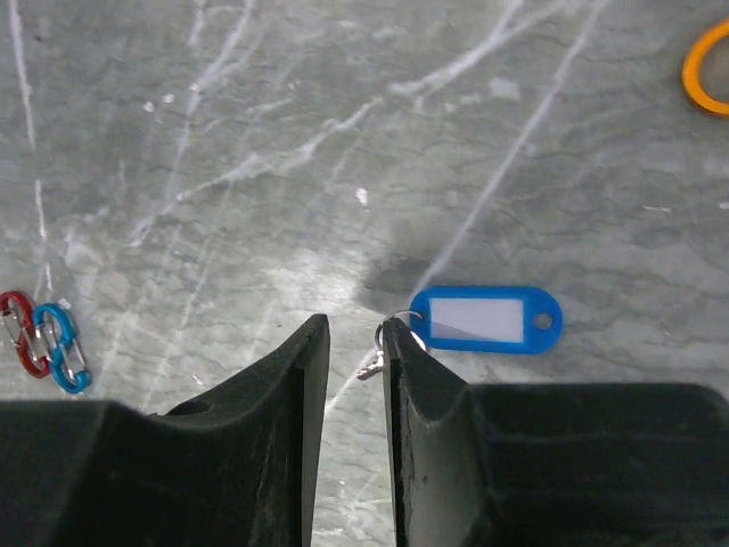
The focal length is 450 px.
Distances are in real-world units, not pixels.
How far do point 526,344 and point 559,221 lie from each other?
40 millimetres

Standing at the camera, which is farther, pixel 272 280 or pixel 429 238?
pixel 272 280

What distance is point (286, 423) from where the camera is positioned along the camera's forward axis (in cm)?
8.5

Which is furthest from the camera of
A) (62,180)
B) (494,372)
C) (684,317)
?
(62,180)

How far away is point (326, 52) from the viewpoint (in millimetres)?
140

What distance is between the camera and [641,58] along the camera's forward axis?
11.2 cm

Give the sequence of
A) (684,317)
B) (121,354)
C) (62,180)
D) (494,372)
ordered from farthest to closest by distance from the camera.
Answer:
(121,354), (62,180), (494,372), (684,317)

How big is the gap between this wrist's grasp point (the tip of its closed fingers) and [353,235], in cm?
3.0

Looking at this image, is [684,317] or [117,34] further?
[117,34]

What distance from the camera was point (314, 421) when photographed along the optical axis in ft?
0.409

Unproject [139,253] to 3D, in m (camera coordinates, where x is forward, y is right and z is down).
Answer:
(0.197, -0.103, -0.007)

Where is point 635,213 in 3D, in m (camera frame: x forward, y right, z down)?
(0.123, 0.072, -0.016)

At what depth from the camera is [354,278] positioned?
0.529ft

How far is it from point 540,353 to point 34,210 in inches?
9.26

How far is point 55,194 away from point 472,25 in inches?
7.70

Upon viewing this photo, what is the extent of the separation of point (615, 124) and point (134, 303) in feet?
0.671

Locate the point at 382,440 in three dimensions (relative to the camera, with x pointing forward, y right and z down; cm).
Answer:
(17.9, 0.4, 6.8)

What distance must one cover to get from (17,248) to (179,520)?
0.246 meters

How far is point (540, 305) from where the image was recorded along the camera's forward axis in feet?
0.452

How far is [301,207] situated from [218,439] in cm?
12.0

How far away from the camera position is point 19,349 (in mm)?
245

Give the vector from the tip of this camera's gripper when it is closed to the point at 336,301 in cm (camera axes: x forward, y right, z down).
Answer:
(1.7, -1.0, -0.5)

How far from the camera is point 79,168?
19.5cm

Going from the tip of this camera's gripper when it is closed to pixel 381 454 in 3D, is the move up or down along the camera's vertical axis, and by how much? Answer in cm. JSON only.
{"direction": "down", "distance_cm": 5.8}

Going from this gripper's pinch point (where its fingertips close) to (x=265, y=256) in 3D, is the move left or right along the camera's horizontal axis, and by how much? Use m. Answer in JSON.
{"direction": "left", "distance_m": 0.038}

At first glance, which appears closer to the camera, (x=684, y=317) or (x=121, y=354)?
(x=684, y=317)

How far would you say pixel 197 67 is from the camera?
0.158 metres
